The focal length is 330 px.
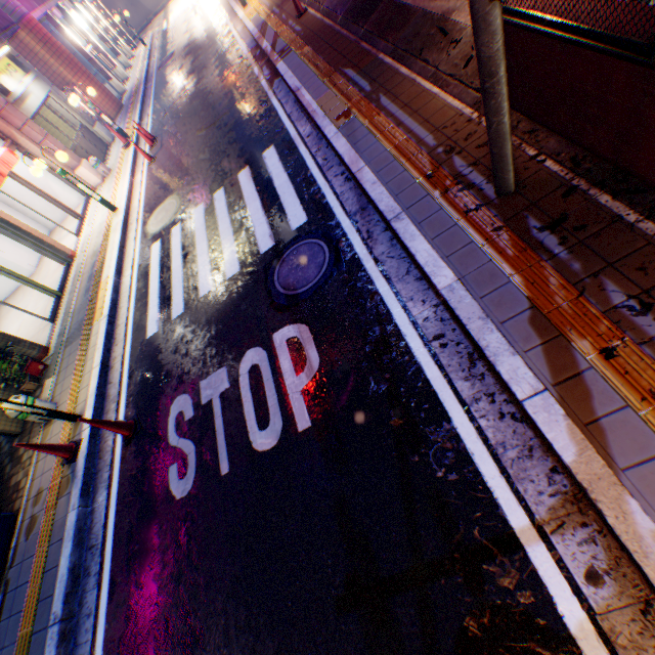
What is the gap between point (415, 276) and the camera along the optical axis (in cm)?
406

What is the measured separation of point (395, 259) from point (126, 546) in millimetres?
5400

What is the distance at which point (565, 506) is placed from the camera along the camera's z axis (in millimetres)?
2488

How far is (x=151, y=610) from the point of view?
3906 millimetres

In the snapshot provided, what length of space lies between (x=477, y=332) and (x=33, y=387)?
9.46 m

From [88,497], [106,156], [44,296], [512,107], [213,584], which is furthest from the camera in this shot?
[106,156]

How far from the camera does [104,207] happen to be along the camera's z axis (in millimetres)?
11625

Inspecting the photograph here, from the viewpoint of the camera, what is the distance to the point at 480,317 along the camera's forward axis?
323 cm

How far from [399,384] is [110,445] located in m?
5.26

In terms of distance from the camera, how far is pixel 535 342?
2.89m

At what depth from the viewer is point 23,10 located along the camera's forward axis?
14820 millimetres

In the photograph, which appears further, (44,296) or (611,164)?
(44,296)

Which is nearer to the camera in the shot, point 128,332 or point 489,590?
point 489,590

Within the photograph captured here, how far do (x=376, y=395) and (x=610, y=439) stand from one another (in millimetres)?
1983

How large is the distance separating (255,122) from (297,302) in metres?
6.49

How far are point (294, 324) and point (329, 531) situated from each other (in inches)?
103

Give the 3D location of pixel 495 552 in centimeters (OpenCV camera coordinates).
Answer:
(133, 178, 259)

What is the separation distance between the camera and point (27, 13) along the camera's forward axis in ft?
49.1

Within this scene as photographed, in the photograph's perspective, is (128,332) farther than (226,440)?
Yes

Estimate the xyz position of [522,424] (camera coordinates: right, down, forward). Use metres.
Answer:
(1.69, 0.84, 2.85)

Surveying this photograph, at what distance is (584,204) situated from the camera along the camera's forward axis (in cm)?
320

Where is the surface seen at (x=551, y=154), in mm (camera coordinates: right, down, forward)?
(2463, -1911, 3607)

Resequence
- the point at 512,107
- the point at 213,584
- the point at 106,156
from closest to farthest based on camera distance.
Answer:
the point at 213,584 → the point at 512,107 → the point at 106,156
